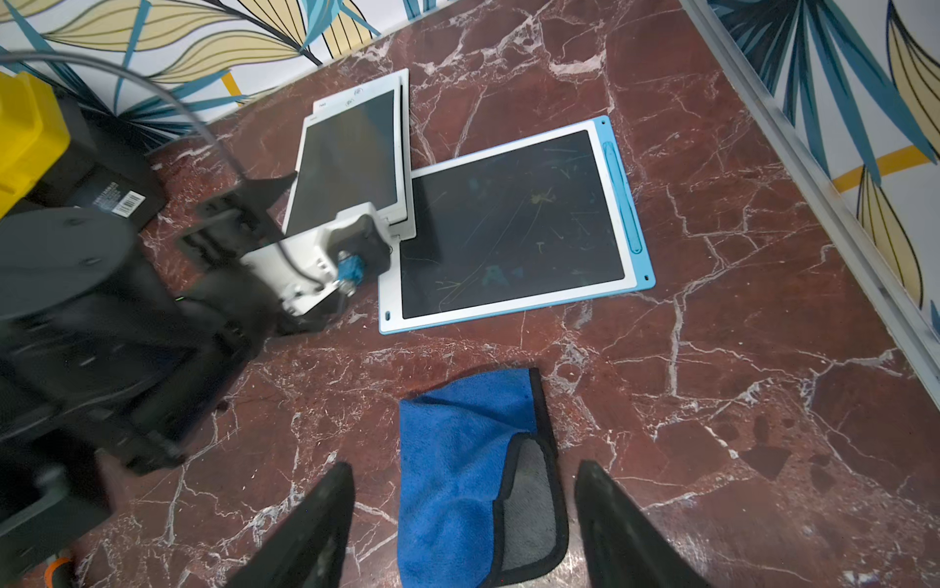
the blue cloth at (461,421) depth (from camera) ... 30cm
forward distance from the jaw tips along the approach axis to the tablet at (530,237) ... 28cm
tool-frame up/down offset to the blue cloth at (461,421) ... down: 14cm
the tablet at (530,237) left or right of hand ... right
